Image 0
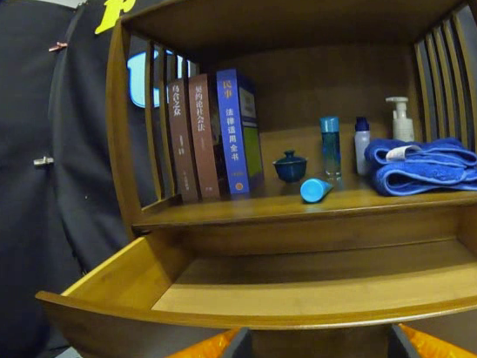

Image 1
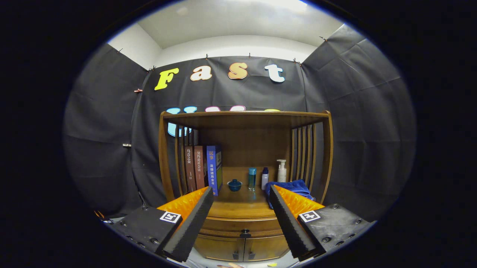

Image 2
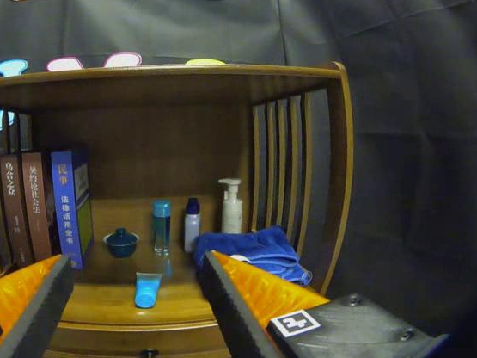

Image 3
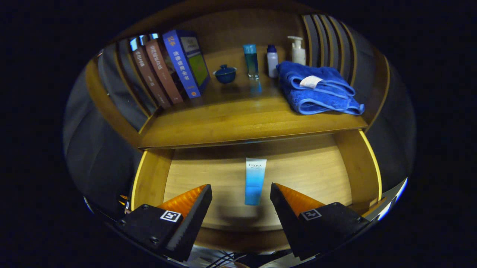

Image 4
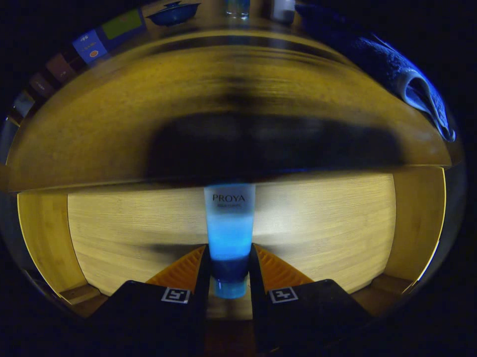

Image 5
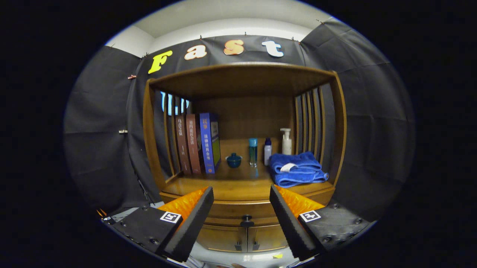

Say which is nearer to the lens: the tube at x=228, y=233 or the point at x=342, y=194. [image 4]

the tube at x=228, y=233

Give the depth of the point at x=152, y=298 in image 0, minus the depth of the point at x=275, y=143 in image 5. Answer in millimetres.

-298 mm

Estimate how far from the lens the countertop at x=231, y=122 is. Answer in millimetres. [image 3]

230 mm

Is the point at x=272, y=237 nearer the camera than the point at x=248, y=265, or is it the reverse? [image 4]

the point at x=248, y=265

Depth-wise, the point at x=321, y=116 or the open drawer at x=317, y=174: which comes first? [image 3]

the point at x=321, y=116

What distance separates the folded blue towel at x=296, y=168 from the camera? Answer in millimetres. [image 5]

346 mm

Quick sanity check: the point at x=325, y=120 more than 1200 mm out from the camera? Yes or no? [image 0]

no

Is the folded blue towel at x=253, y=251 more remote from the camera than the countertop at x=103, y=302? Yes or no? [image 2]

yes

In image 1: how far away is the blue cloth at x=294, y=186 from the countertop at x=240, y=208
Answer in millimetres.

258 mm

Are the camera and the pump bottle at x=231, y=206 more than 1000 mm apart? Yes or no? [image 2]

no

